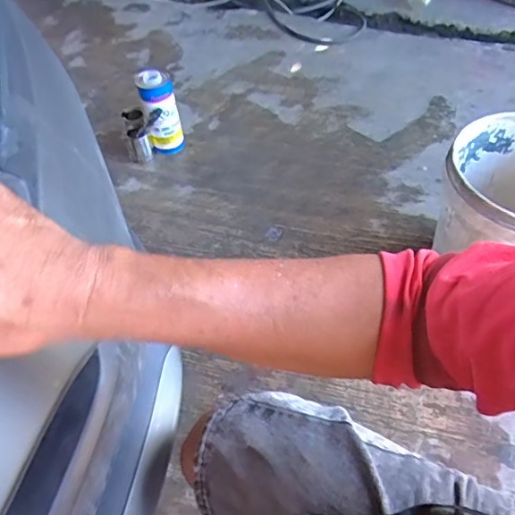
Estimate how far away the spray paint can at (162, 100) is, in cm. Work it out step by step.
Endpoints: (150, 69), (171, 153)
Physical span ≈ 22.5 cm
Span in pixels = sqrt((171 - 150)^2 + (153 - 69)^2) = 87 px
Focal length ≈ 500 px
Distance = focal length * physical span / span in pixels = 500 * 22.5 / 87 = 129.3 cm
